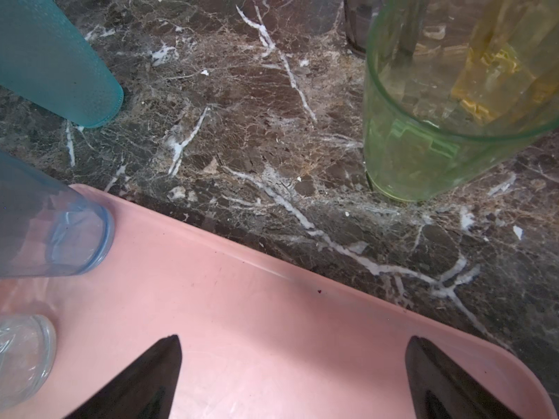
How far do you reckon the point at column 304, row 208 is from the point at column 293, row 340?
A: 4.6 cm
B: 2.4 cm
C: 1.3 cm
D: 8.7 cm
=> D
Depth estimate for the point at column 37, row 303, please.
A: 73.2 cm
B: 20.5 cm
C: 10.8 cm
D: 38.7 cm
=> B
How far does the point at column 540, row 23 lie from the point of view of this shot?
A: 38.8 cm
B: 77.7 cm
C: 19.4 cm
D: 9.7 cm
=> D
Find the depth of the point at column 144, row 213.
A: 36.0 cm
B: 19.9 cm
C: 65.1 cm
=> B
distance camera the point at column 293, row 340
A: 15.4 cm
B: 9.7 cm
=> A
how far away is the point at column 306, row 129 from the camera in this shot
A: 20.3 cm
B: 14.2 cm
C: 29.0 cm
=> A
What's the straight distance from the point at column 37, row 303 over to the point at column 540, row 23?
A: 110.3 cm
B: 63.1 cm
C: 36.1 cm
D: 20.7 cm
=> C
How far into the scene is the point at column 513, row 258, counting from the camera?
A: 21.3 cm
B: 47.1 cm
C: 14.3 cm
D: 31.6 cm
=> C
